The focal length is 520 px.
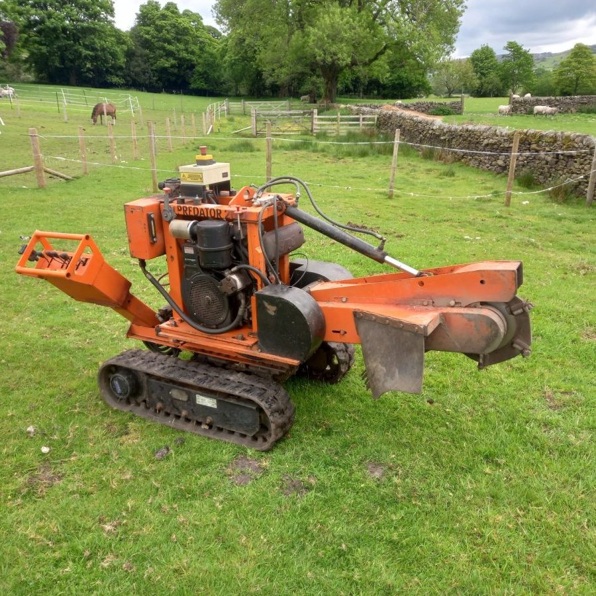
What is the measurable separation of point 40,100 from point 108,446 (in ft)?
138

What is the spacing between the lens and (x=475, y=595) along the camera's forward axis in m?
3.04

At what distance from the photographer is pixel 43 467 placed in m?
4.05

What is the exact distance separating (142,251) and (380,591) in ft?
10.3

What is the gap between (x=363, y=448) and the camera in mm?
4234

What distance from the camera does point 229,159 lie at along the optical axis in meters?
19.0

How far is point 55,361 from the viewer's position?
5.58 m

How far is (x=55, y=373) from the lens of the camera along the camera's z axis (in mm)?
5344

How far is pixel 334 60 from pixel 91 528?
36363mm

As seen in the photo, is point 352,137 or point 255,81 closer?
point 352,137

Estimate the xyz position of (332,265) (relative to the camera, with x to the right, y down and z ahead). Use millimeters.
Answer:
(340, -327, 5176)

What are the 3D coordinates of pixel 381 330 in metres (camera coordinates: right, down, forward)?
(0.58, 0.22, 3.62)

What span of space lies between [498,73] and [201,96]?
36489 millimetres

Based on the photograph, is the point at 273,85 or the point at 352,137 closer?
the point at 352,137

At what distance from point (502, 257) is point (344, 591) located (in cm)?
696

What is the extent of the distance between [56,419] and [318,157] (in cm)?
1700

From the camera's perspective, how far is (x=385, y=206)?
41.1ft

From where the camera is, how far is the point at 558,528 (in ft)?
11.4

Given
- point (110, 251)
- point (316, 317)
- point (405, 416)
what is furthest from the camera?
point (110, 251)

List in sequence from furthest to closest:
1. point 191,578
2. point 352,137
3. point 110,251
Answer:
point 352,137 → point 110,251 → point 191,578

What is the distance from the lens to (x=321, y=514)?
11.8 feet

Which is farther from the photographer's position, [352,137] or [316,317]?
[352,137]

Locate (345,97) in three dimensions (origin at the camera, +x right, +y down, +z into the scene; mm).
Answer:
(4592, -19428, 50375)
